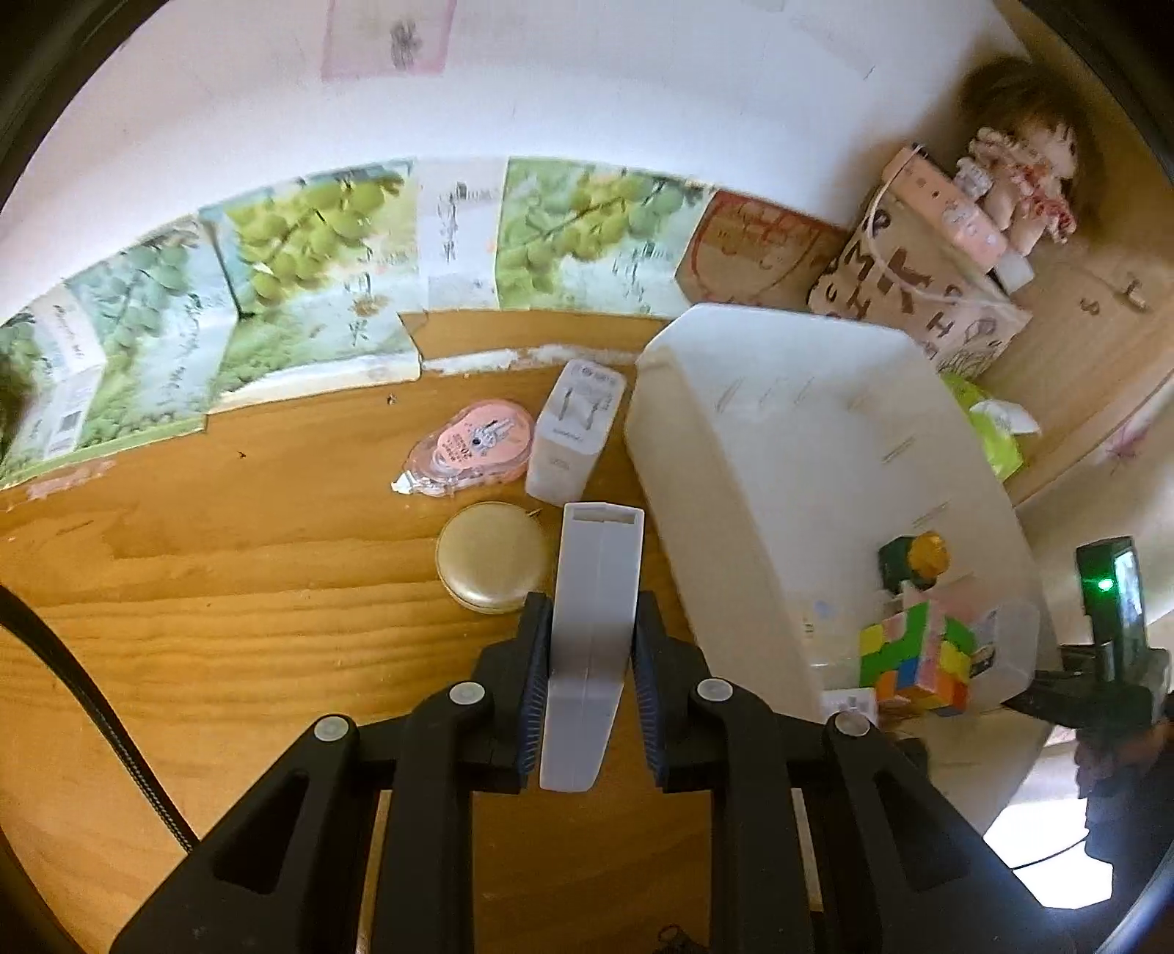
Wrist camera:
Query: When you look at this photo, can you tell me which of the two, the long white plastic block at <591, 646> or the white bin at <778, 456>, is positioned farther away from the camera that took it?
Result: white bin
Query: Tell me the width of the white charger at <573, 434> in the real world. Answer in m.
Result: 0.032
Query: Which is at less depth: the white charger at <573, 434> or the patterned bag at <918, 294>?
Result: white charger
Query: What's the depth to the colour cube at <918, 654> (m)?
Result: 0.184
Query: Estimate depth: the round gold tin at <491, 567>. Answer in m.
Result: 0.201
